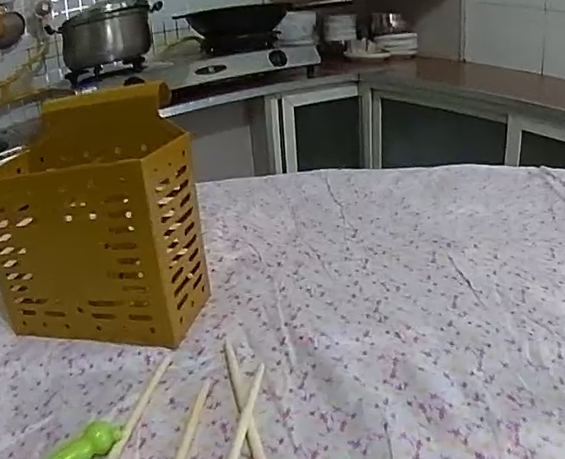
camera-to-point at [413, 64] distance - 1.68 m
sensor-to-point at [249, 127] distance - 1.43 m
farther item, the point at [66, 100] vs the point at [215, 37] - the point at [215, 37]
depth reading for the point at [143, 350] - 0.34 m
